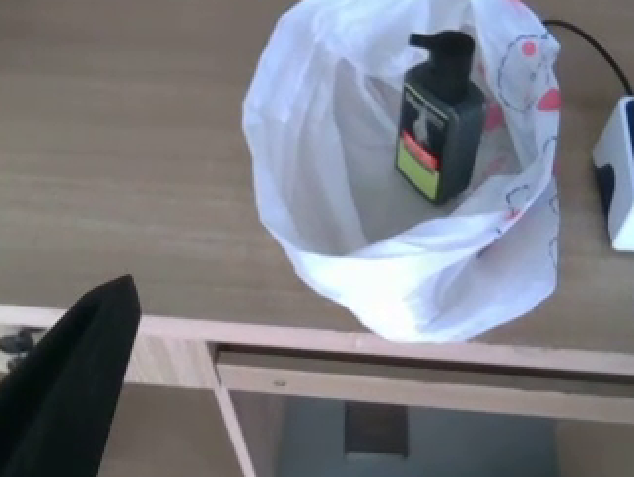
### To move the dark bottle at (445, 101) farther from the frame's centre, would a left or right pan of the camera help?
left

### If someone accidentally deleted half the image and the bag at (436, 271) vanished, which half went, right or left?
right

